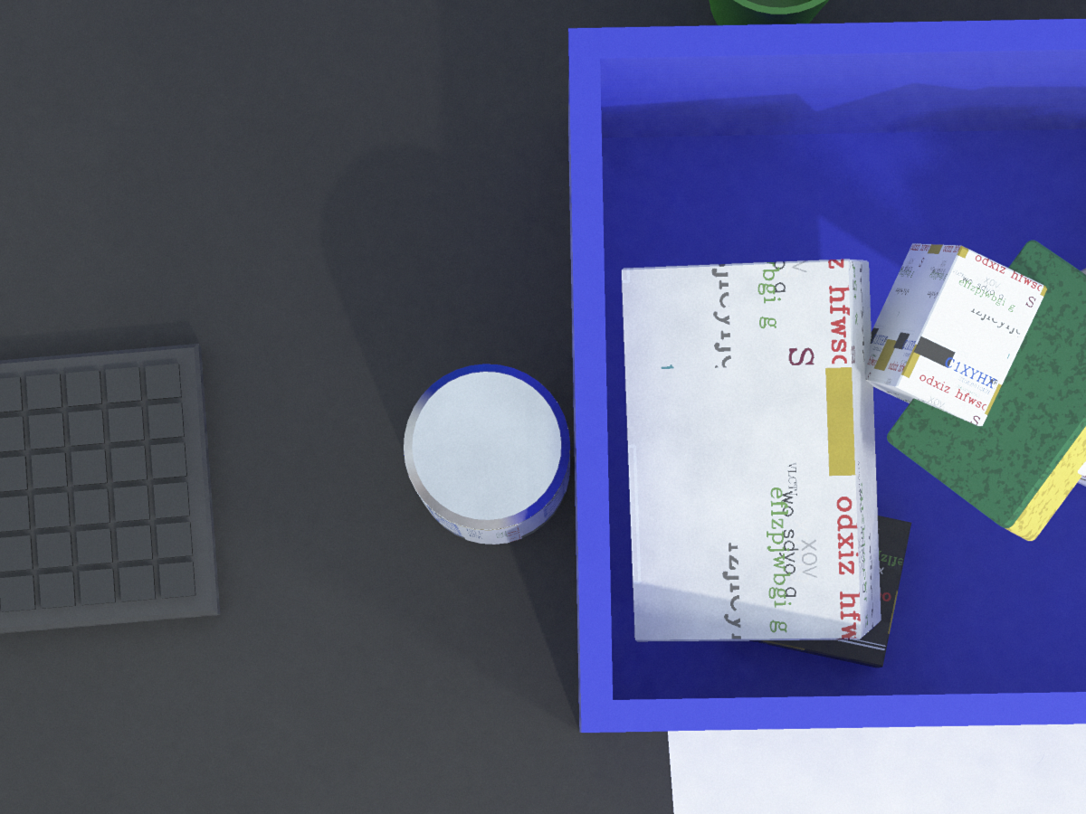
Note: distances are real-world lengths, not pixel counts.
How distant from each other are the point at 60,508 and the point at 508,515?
0.234 m

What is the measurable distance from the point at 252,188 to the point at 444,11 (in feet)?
0.420

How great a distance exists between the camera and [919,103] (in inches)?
52.27

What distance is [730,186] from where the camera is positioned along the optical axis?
4.559 feet

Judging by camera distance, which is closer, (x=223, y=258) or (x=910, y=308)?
(x=910, y=308)

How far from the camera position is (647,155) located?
1.392 m

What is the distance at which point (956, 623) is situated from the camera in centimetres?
136.5

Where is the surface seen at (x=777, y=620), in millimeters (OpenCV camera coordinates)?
(101, 92, 1237)

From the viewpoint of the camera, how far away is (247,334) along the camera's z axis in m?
1.386

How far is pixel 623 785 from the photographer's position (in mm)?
1361

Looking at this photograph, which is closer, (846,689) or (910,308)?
(910,308)

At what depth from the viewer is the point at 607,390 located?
137.9cm

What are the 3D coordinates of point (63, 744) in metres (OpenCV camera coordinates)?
(-0.228, 0.161, 1.365)

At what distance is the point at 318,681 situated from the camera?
1368mm

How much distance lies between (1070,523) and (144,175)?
0.477 m

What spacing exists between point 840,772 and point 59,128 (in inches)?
19.26

